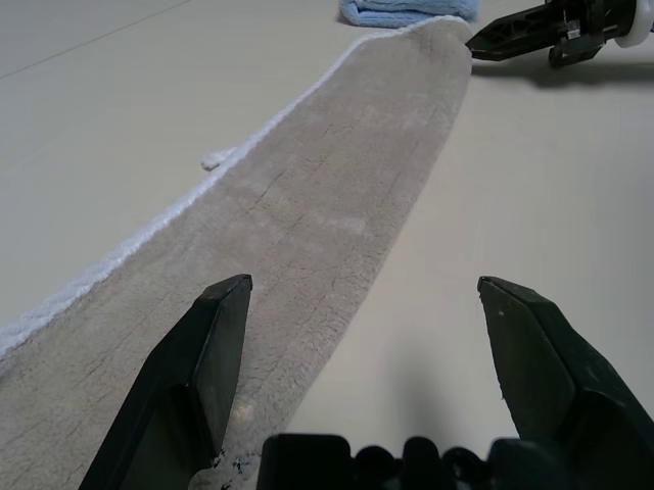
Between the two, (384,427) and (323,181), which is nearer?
(384,427)

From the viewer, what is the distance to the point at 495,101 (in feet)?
1.105

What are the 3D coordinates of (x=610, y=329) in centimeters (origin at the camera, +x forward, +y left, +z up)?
(19.0, -13.4, -3.6)

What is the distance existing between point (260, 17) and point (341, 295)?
0.417 meters

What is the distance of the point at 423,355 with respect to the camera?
0.593 feet

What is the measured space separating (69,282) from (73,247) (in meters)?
0.026

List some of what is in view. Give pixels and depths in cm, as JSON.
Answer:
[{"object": "strip", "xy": [337, 204], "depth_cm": 24.0}]

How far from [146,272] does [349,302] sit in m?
0.108

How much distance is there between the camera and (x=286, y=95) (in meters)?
0.341

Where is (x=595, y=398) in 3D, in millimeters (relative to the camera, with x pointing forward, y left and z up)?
(73, -48, -27)

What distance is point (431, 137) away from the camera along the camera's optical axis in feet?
0.962

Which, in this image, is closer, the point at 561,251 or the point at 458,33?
the point at 561,251

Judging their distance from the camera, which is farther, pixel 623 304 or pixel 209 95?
pixel 209 95

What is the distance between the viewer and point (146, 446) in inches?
2.63

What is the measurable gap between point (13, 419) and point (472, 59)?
0.439 m

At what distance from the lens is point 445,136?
295 millimetres

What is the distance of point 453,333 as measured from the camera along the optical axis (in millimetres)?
188

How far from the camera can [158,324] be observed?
189mm
